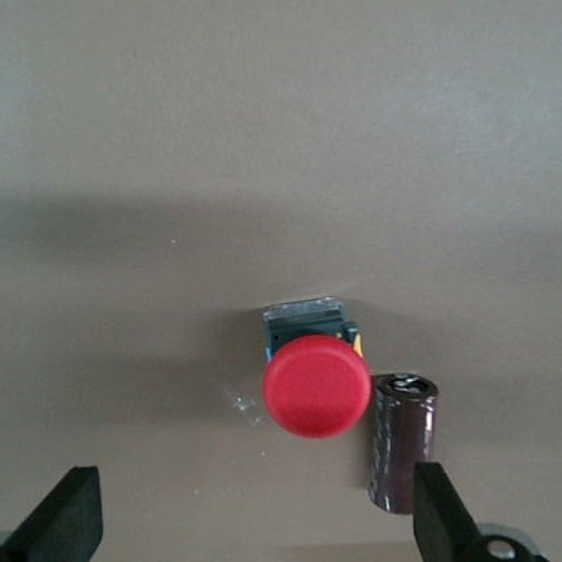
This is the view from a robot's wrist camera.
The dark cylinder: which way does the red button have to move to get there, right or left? Right.
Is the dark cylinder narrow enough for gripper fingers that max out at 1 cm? No.
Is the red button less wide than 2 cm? No.
